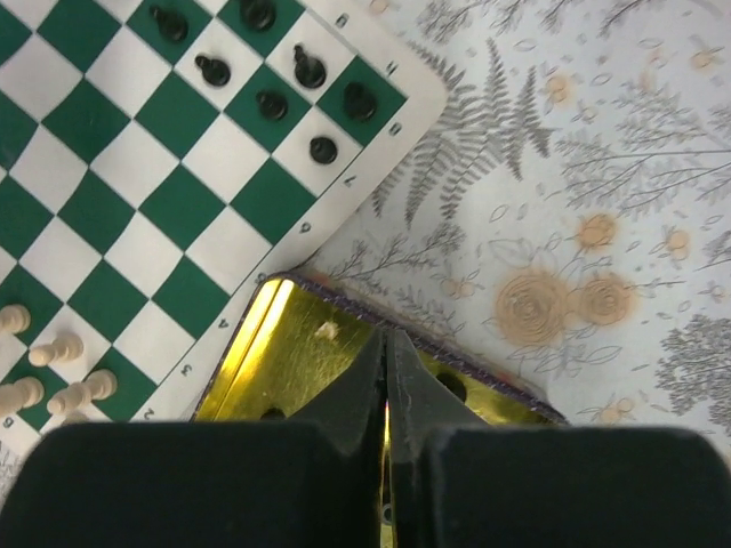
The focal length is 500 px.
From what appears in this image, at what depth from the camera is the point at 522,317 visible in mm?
276

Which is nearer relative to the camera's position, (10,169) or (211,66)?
(211,66)

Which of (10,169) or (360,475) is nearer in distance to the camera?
(360,475)

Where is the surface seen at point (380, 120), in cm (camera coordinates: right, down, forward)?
(0.9, -8.5, 27.5)

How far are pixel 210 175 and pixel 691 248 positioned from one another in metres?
0.27

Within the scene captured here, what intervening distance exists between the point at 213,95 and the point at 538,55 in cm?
18.2

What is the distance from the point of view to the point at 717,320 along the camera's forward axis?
0.27 m

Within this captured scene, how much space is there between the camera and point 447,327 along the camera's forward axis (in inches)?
11.06

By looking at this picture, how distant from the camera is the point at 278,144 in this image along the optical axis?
28.2cm

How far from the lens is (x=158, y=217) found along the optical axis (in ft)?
0.95

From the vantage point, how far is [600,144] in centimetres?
26.5

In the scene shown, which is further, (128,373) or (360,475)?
(128,373)

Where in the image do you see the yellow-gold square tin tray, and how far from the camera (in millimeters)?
[296,343], 287 millimeters

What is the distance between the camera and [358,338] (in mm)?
283

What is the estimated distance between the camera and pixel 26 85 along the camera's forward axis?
293 mm

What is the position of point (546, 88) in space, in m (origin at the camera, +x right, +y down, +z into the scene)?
(0.099, -0.102, 0.266)

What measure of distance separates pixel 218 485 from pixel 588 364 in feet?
0.92

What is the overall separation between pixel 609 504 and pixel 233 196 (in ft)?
0.91
